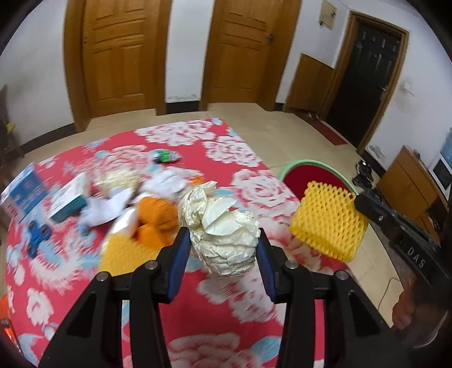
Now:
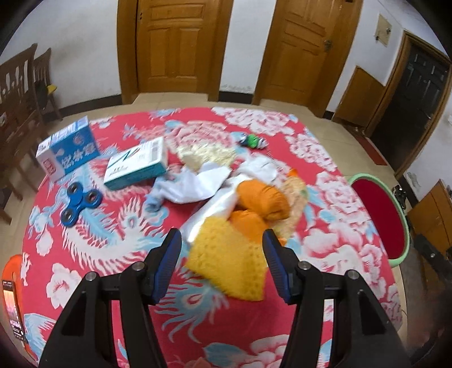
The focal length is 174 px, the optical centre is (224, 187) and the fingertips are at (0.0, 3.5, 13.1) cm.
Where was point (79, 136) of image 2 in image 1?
[28, 181]
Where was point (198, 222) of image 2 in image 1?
[108, 240]
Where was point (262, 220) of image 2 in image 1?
[157, 231]
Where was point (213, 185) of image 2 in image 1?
[118, 207]
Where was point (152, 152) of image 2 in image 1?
[76, 187]
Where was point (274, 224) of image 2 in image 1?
[171, 233]
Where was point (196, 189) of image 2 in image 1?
[104, 212]
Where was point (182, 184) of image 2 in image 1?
[91, 211]
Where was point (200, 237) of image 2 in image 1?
[104, 251]
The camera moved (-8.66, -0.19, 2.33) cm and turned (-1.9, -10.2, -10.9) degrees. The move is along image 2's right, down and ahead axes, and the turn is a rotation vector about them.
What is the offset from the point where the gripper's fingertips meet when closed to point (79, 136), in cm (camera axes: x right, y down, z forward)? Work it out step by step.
Match in image 1: (28, 181)
Lens distortion: too large to triangulate
Depth: about 18.9 cm
Right of the camera: about -22.2 cm
Down from the camera: about -7.7 cm
From the fingertips = (right, down, depth) - fingertips = (-22.2, -7.7, 18.9) - (0.0, 3.5, 13.1) = (-22.2, -11.2, 5.8) cm
Is that point where the fingertips would close? no
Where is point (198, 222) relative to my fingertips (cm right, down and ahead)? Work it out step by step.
Match in image 1: (108, 240)
Lens distortion: too large to triangulate
Depth: about 16.0 cm
Right of the camera = (x - centre x) * depth / focal length = (198 - 224) * 16.0 / 174 = -2.4 cm
Down from the camera = (y - centre y) * depth / focal length = (222 - 187) * 16.0 / 174 = 3.2 cm
From the fingertips = (right, down, depth) - fingertips = (-2.4, 3.2, 16.0) - (0.0, 3.5, 13.1) = (-2.4, -0.3, 2.9) cm
Is that point where the fingertips would close? no
